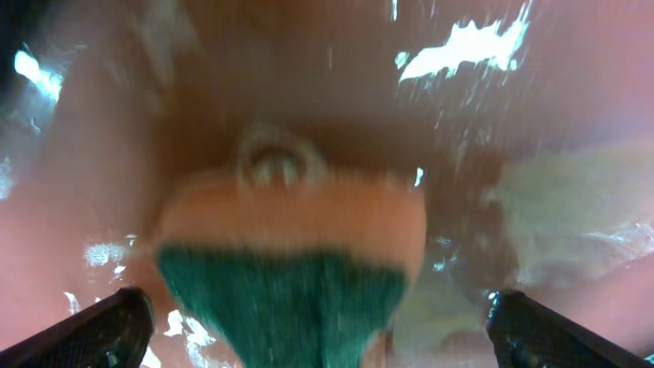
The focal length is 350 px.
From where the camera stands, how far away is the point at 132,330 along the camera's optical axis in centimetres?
8.6

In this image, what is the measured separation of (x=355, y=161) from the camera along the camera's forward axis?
7.7cm

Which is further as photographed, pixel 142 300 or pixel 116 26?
pixel 142 300

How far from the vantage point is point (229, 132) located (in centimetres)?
7.4

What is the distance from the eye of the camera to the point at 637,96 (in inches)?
2.78

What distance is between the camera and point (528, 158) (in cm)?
7.8

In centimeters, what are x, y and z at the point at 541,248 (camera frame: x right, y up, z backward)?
(5.4, -1.6, -8.9)

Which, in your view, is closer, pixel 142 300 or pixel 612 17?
pixel 612 17

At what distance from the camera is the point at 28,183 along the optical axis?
82 millimetres

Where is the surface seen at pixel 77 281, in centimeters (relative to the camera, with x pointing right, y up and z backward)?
(-7.0, -2.7, -9.6)

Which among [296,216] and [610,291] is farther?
[610,291]

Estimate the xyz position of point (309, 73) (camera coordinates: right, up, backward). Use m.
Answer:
(-0.004, 0.022, -0.069)

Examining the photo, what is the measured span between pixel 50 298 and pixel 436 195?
112mm

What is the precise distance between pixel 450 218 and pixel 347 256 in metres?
0.03

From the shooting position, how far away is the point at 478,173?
8.0cm

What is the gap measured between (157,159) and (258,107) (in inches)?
1.07

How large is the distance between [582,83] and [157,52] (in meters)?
0.09

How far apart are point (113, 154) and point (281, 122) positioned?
0.131 feet

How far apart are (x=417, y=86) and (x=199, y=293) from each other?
2.53 inches

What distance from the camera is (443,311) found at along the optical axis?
3.92 inches

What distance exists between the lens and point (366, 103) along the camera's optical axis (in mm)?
72
